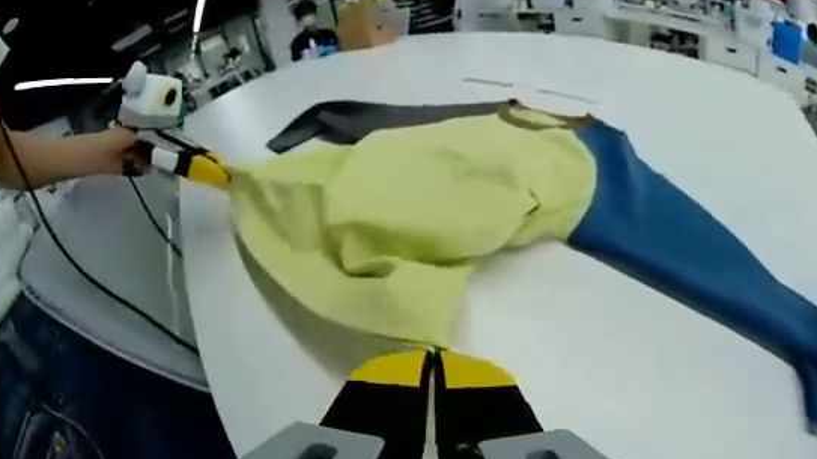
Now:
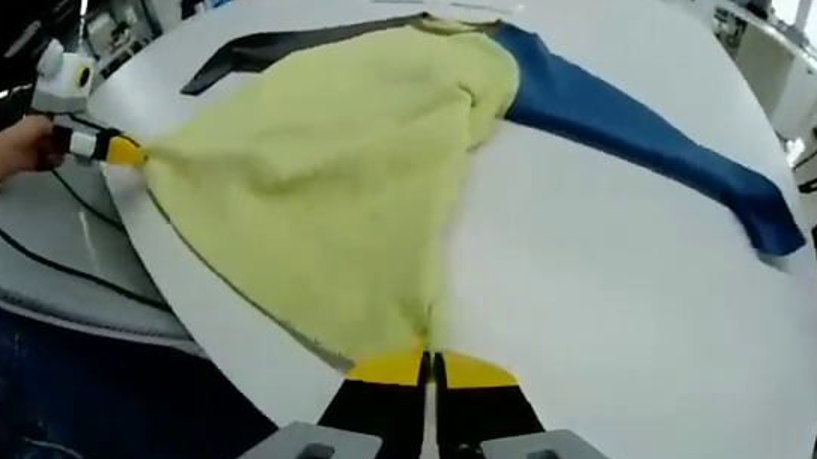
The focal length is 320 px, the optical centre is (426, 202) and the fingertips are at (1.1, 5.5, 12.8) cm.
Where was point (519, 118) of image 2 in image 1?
[583, 242]
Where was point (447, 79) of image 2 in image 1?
[521, 179]
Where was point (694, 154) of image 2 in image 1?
[766, 297]
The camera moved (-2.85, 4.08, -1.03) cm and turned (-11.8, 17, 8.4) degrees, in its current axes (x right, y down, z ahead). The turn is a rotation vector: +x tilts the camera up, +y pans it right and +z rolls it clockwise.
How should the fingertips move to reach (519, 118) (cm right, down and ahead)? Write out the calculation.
In image 1: (583, 242)
Lens distortion: too large to triangulate
Depth by eye ≈ 24.8 cm
Right of the camera ≈ 7.6 cm
Down from the camera ≈ -6.9 cm
From the fingertips = (right, down, depth) − fingertips = (7.6, -6.9, 24.8) − (1.1, 5.5, 12.8) = (6.5, -12.4, 12.0) cm
Would closing now pinch that exact spot? no
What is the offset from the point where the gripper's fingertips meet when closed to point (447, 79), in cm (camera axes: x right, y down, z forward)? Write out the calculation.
In image 1: (521, 179)
Lens distortion: too large to triangulate
Depth by eye ≈ 26.9 cm
Right of the camera ≈ 1.8 cm
Down from the camera ≈ -11.0 cm
From the fingertips = (right, down, depth) − fingertips = (1.8, -11.0, 26.9) − (1.1, 5.5, 12.8) = (0.7, -16.5, 14.1) cm
Would closing now pinch that exact spot? no
